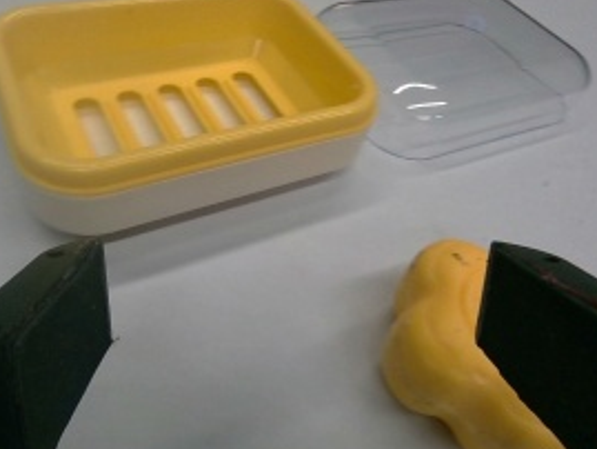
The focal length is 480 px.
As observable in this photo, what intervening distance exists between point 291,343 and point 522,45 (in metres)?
0.258

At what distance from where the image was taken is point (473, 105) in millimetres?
258

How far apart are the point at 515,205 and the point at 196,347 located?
0.495ft

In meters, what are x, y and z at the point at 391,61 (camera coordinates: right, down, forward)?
(0.049, -0.088, 0.267)

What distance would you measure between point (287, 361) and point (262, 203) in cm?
6.3

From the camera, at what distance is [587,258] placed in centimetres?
20.6

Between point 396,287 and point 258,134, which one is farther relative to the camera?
point 396,287

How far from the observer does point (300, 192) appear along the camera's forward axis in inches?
7.55

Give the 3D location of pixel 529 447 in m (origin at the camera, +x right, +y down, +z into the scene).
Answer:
(0.055, 0.053, 0.119)

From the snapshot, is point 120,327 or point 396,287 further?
point 396,287

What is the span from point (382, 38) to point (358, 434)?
0.723 feet

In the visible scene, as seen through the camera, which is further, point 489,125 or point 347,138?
point 489,125

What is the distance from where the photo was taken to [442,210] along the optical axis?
0.204 meters

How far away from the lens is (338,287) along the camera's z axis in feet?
0.551

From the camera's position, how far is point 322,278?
0.169 m

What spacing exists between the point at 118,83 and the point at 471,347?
16.2cm

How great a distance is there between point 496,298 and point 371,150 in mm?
134

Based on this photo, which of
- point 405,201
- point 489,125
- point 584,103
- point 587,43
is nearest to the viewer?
point 405,201

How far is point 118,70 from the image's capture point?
0.193m

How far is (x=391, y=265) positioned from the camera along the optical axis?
7.08 inches

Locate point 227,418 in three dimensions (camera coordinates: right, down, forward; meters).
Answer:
(-0.020, 0.054, 0.131)

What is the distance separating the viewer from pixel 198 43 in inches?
8.21

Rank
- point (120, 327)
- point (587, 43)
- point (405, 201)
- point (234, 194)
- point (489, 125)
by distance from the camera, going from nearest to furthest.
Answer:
point (120, 327) < point (234, 194) < point (405, 201) < point (489, 125) < point (587, 43)
